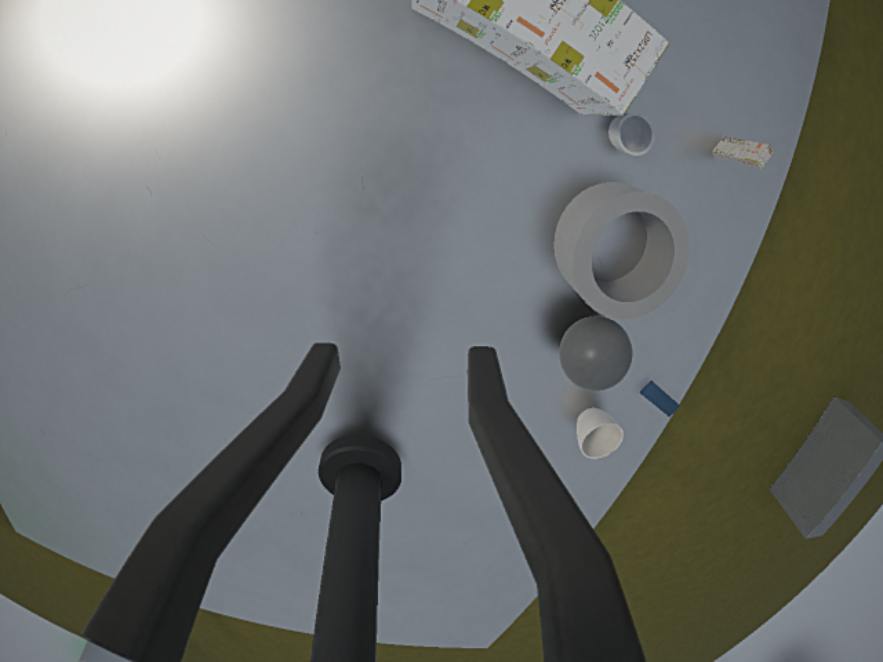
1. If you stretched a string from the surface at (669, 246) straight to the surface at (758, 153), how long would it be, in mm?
114
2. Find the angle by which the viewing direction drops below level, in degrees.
63
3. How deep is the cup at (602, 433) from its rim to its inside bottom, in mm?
34
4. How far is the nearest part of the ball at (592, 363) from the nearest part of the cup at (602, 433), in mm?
49
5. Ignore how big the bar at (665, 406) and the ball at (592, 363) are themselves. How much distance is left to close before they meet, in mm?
79
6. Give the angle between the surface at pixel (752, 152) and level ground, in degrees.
90
